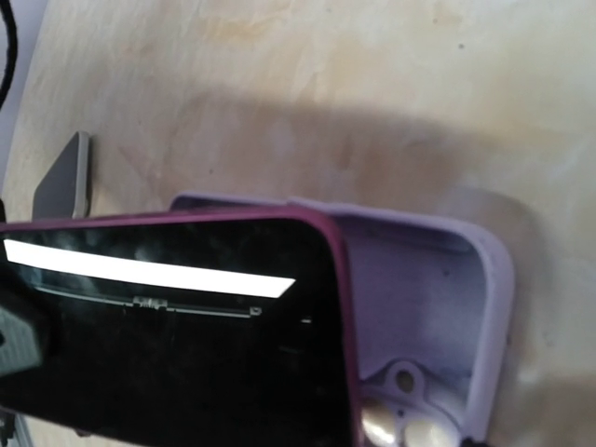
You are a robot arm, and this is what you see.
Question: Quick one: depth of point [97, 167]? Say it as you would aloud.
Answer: three hundred fifteen millimetres

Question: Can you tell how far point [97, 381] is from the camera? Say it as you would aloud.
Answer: one hundred thirty-one millimetres

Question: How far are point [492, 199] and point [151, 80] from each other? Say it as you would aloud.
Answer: two hundred sixteen millimetres

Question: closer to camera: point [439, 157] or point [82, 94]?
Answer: point [439, 157]

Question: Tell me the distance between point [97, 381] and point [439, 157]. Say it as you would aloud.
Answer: one hundred seventeen millimetres

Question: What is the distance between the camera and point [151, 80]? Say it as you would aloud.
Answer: two hundred sixty-five millimetres

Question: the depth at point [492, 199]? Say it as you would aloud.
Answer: one hundred thirteen millimetres

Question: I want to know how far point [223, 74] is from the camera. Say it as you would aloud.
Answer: two hundred eight millimetres

